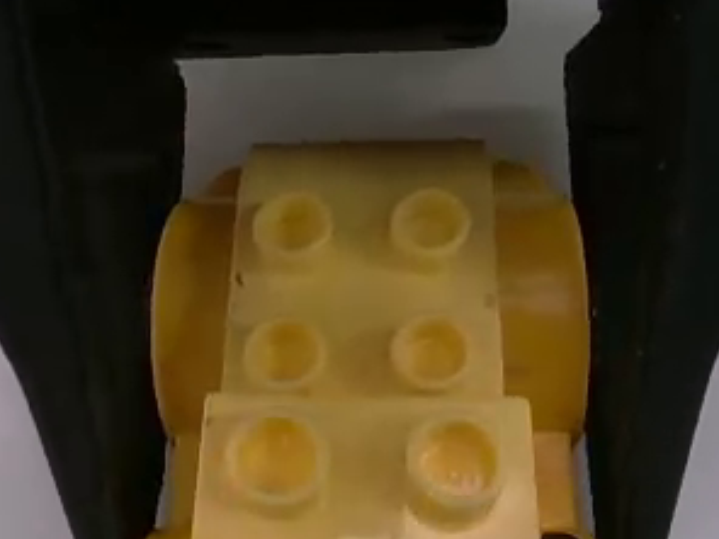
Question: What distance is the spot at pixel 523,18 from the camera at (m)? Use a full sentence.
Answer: The spot at pixel 523,18 has a depth from the camera of 0.178 m.

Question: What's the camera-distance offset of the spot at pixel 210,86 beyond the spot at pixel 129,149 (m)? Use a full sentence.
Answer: The extra depth of the spot at pixel 210,86 over the spot at pixel 129,149 is 0.060 m.

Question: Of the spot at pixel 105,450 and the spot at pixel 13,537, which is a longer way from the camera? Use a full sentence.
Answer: Of the spot at pixel 105,450 and the spot at pixel 13,537, the one with the larger depth is the spot at pixel 13,537.

